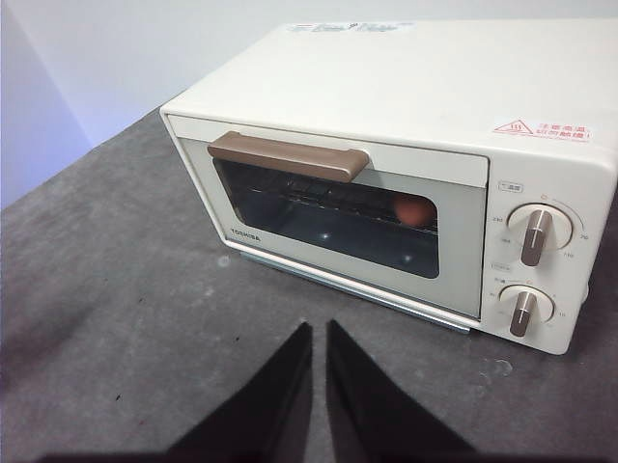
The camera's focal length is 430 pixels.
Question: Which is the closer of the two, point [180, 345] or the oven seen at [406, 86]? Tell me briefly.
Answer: Going with the oven seen at [406, 86].

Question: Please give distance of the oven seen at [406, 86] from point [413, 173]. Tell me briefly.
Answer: Somewhere around 3.2 inches.

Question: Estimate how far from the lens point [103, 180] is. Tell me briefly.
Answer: Maybe 29.2 inches.

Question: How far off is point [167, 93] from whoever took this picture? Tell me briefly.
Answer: Depth: 40.7 inches.

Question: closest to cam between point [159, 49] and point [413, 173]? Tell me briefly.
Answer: Going with point [413, 173].

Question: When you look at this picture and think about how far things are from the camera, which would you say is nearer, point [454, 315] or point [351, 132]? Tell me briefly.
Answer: That's point [351, 132].

